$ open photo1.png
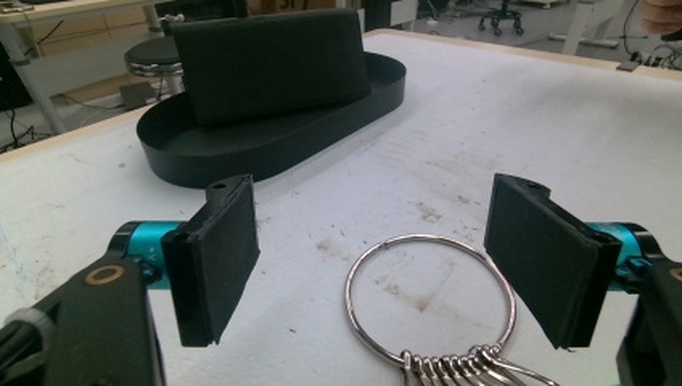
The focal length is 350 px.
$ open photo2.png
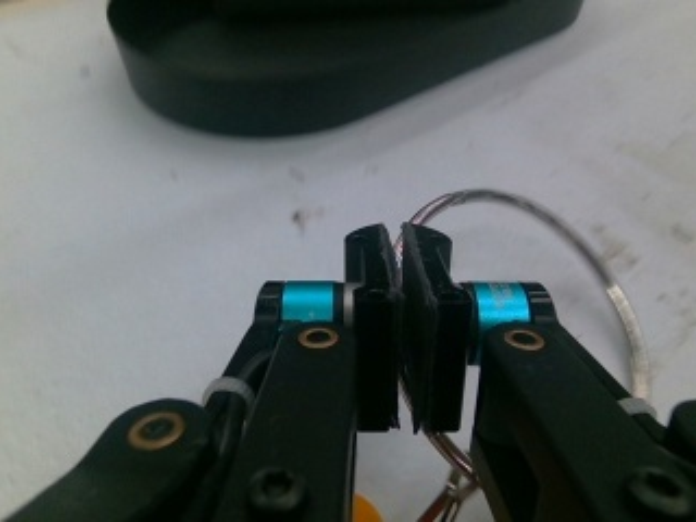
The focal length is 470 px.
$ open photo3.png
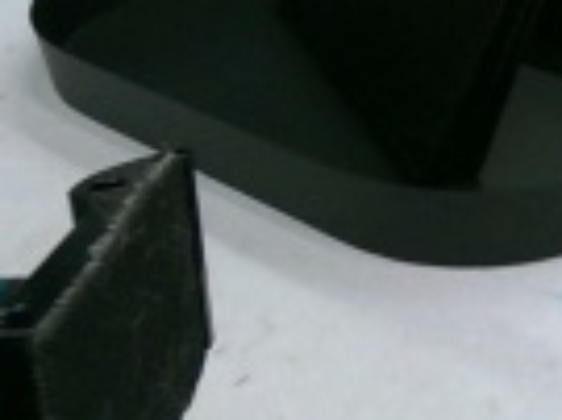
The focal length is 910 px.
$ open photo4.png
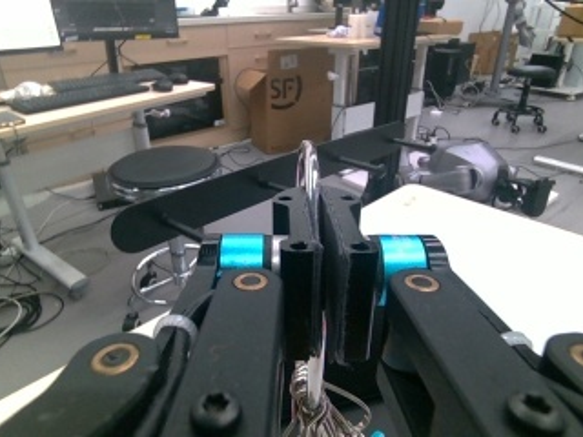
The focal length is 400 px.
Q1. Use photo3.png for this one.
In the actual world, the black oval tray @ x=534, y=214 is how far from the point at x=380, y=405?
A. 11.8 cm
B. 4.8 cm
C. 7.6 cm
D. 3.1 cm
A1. C. 7.6 cm

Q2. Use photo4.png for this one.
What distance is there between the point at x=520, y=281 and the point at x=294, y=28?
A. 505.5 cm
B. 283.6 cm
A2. B. 283.6 cm

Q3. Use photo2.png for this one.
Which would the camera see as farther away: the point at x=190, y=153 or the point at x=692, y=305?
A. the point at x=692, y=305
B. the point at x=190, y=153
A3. B. the point at x=190, y=153

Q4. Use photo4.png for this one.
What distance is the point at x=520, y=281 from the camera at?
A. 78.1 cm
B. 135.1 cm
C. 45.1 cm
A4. C. 45.1 cm

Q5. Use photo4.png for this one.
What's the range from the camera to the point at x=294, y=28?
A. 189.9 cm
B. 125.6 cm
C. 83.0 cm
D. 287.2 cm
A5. D. 287.2 cm

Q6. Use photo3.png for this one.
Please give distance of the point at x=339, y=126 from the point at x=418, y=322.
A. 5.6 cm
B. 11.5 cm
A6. B. 11.5 cm

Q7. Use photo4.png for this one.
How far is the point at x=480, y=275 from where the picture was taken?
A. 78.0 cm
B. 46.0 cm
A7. B. 46.0 cm

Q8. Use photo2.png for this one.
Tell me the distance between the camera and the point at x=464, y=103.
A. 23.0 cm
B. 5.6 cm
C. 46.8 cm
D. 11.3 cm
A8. A. 23.0 cm

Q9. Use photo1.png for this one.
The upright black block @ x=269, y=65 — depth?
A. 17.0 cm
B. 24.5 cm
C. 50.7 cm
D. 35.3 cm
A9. D. 35.3 cm

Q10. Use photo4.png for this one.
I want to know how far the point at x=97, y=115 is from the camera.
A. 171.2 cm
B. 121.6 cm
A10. B. 121.6 cm

